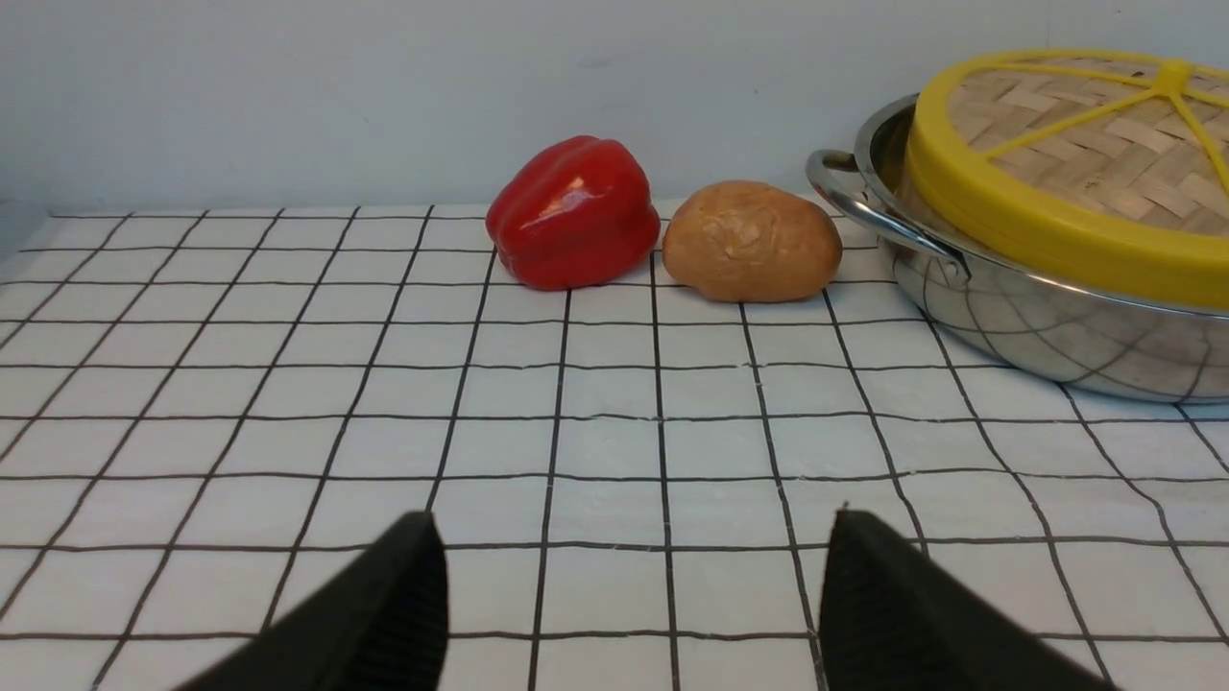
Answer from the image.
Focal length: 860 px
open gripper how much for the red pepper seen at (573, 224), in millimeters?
89mm.
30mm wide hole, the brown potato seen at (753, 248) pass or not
No.
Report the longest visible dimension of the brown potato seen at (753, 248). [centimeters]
9.0cm.
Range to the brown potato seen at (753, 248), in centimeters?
43.3cm.
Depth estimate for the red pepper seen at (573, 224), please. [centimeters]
45.5cm.
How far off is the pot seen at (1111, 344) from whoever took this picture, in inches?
14.9in.
